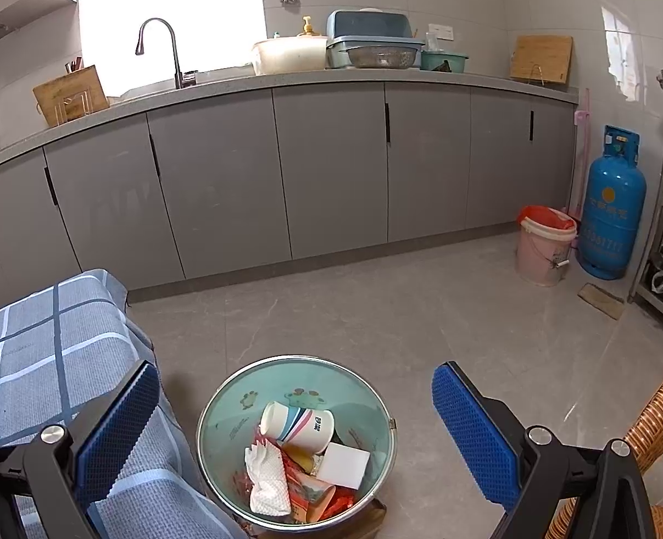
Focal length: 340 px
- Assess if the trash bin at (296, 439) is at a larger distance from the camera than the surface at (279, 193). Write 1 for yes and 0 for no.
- 0
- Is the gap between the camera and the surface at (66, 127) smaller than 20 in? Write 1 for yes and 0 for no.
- 0
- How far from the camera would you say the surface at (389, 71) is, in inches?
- Roughly 41.4 in.
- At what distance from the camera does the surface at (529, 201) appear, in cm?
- Around 153.7 cm.
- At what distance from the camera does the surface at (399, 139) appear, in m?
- That's 1.199 m.
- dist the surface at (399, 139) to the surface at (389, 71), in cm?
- Roughly 26.2 cm in a straight line.
